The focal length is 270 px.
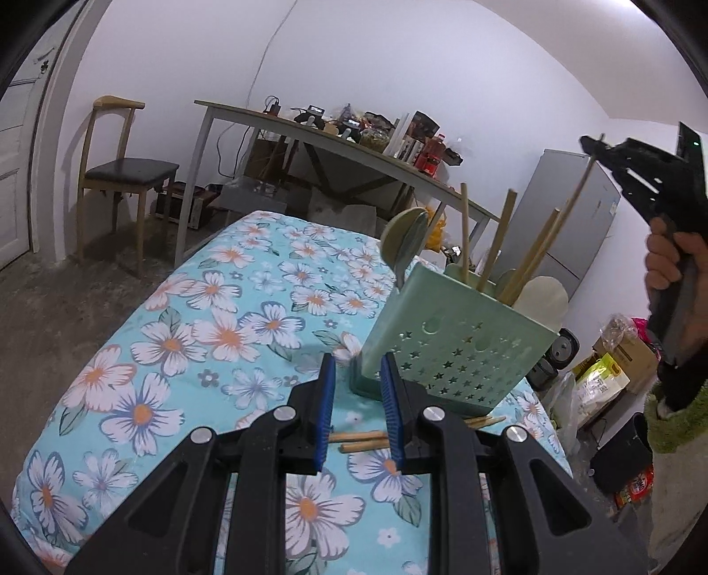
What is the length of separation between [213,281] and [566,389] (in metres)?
1.54

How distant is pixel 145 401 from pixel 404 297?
0.736ft

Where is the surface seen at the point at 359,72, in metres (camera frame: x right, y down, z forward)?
(0.042, -1.797, 1.620)

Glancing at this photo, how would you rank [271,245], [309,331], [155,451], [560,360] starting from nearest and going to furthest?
[155,451] → [309,331] → [271,245] → [560,360]

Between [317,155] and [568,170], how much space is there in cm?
194.8

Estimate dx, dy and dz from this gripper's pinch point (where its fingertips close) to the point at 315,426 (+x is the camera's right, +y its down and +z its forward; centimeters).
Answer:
(-1.1, 0.3, -5.7)

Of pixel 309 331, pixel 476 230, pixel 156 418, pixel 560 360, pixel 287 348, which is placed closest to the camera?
pixel 156 418

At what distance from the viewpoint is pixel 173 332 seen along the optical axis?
8.37 inches

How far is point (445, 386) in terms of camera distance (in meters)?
0.27

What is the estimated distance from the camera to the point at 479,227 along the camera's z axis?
0.93 meters

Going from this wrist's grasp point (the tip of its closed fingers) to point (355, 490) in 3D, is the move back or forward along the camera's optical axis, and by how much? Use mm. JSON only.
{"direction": "forward", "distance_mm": 36}

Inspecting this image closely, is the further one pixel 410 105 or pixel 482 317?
pixel 410 105

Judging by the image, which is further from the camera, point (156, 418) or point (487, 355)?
point (487, 355)

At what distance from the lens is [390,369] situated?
10.4 cm

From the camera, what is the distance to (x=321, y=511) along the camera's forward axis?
5.63 inches

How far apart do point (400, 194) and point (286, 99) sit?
125.3cm

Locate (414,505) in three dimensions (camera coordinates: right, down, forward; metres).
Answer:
(0.048, 0.166, 0.167)

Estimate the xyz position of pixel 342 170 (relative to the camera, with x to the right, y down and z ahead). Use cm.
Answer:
(-8.0, -89.0, 174.5)

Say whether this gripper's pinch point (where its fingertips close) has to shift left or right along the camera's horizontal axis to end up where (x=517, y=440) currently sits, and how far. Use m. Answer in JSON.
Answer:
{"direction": "right", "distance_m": 0.048}

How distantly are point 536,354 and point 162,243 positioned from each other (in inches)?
61.70

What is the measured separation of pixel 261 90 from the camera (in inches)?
66.47

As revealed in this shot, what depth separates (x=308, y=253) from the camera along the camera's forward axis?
48.6cm

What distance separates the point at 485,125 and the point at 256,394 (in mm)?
2495

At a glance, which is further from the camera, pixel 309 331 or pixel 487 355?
pixel 309 331

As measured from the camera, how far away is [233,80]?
55.28 inches

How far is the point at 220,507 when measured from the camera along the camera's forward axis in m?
0.05

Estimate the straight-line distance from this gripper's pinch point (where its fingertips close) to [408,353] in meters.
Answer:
0.12
